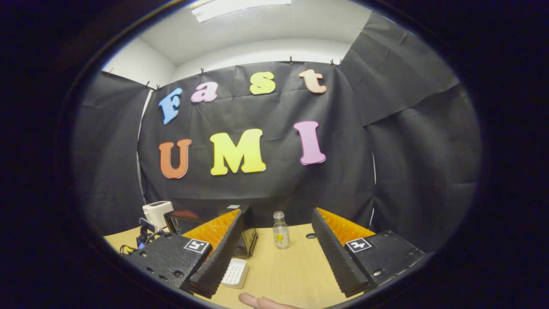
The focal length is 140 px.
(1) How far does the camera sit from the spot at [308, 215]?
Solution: 78.3 centimeters
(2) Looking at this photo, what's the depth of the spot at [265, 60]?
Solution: 100.3 centimeters
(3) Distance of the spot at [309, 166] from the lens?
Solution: 82.8 centimeters
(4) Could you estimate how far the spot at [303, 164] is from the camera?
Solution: 82.6 centimeters
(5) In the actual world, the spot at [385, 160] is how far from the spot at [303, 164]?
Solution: 53.6 centimeters
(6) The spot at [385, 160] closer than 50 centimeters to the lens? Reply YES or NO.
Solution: NO
